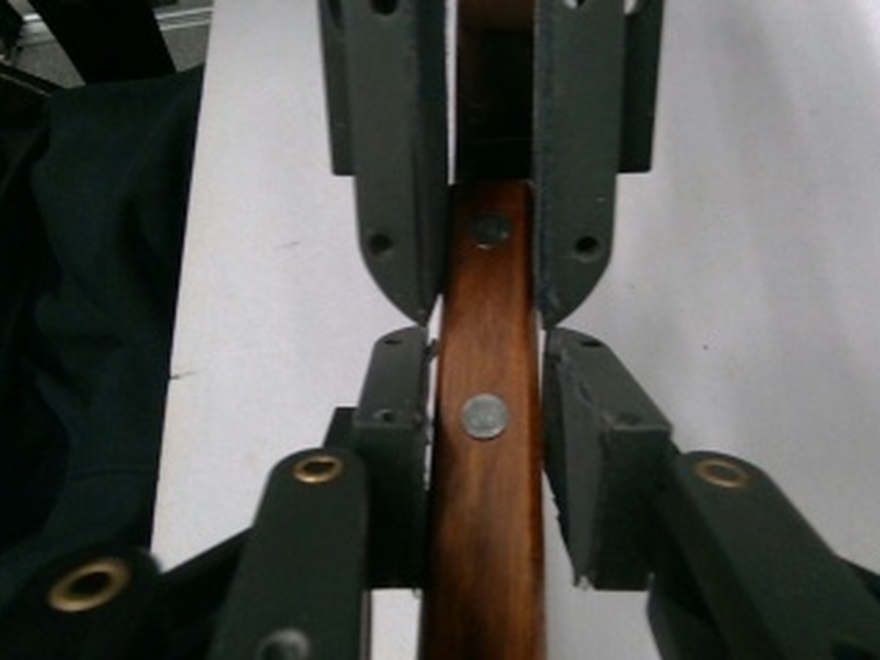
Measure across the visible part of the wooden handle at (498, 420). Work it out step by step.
Real size ≈ 1.2 cm
Edges: (438, 420), (537, 420)
Size in the image = 537 - 438 = 99 px
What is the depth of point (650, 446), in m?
0.059
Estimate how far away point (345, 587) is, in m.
0.044
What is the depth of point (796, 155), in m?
0.150
